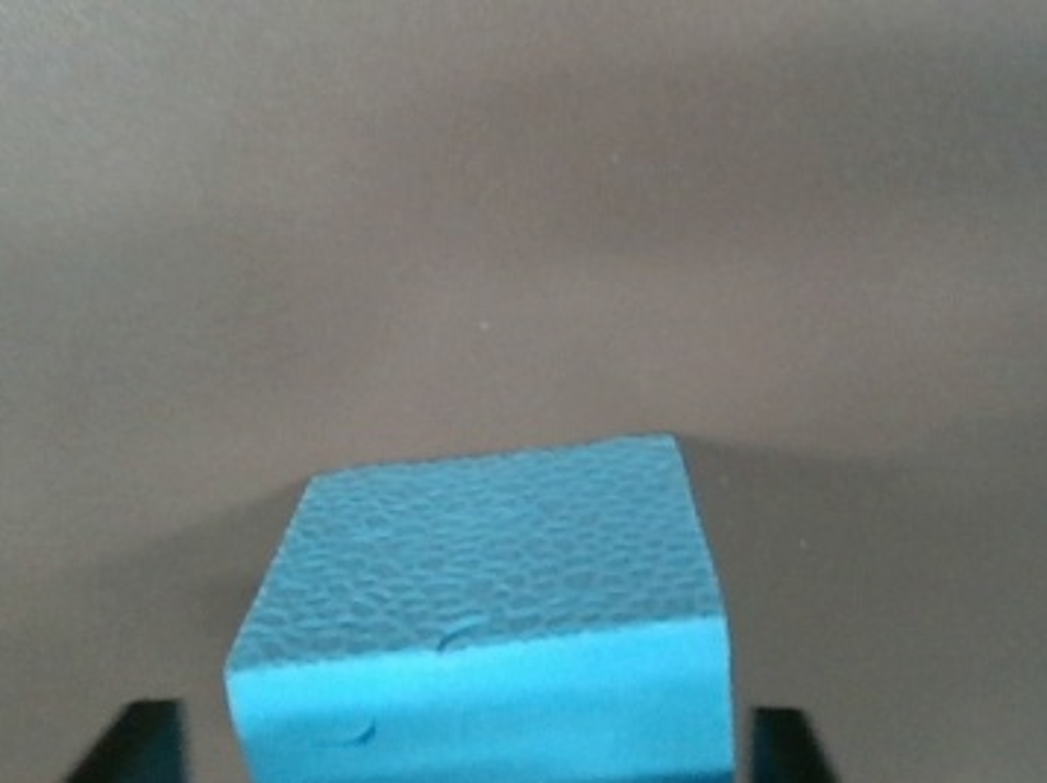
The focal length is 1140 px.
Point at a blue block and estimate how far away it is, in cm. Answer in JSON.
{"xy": [479, 664], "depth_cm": 12.8}
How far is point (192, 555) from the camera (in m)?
0.19
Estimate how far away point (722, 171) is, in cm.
17.0
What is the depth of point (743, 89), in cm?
16.7
